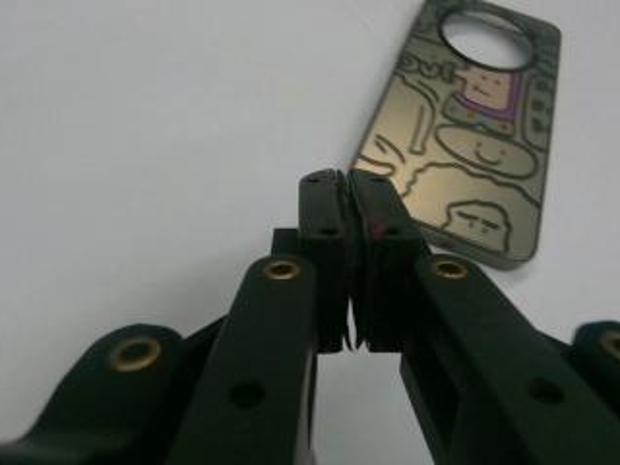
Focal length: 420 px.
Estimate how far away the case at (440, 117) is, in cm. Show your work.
True size ≈ 7.8 cm
Edges: (380, 97), (547, 153)
Size in pixels = √((547 − 380)² + (153 − 97)²) = 176 px
Distance = focal length × true size / size in pixels = 420 × 7.8 / 176 = 18.6 cm
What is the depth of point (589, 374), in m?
0.061
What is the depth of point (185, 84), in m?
0.197
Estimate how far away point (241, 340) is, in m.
0.061
